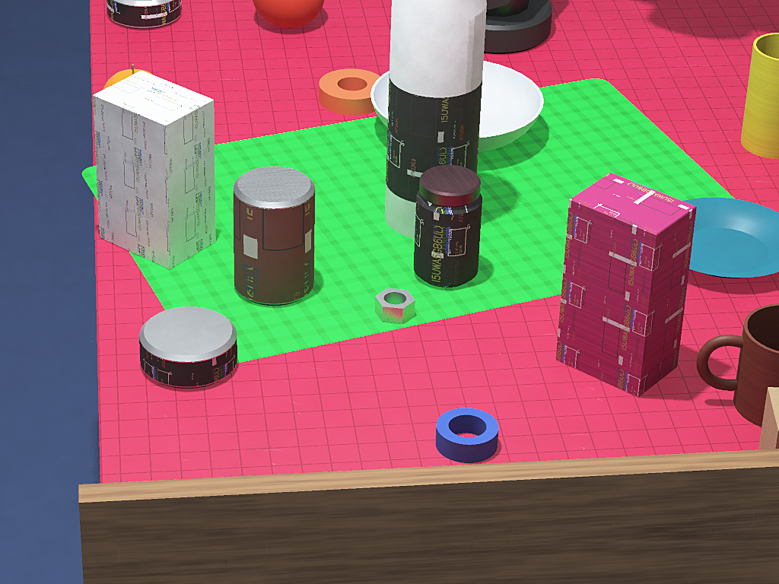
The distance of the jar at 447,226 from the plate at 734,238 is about 0.3 m.
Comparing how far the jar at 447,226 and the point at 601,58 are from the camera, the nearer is the jar at 447,226.
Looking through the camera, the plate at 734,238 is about 2.2 m away.
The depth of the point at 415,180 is 2.1 m.
